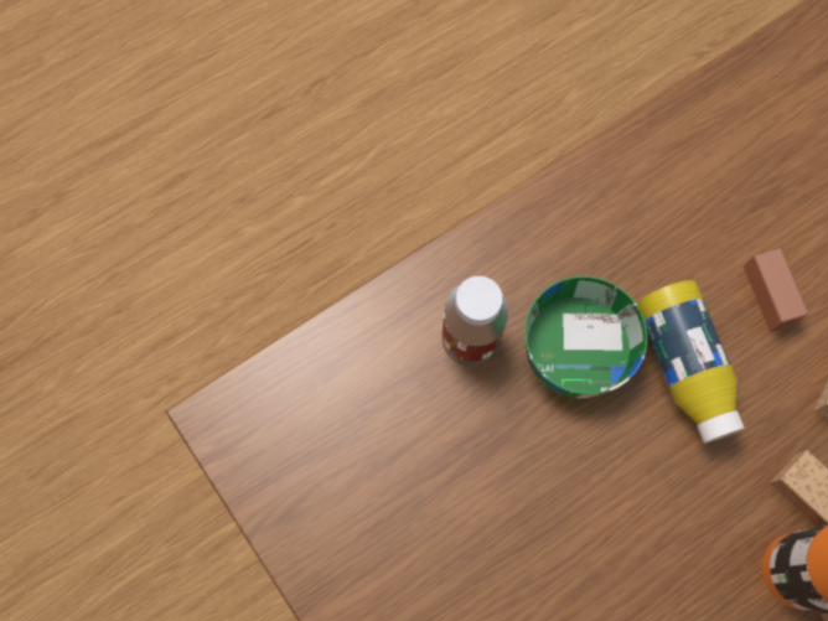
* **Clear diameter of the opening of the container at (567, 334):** 8.5 cm
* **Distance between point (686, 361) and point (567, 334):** 9.1 cm
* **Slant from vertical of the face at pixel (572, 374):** 90°
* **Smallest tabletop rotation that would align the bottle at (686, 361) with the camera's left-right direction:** 72°
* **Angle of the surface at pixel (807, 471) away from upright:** 90°
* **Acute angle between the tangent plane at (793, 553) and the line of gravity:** 0°
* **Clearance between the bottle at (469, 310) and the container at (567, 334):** 1.4 cm
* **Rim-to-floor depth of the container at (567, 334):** 3.2 cm
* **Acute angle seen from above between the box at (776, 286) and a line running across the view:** 74°
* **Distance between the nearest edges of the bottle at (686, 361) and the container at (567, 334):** 0.6 cm
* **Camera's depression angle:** 73°
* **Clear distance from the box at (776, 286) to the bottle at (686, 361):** 5.0 cm
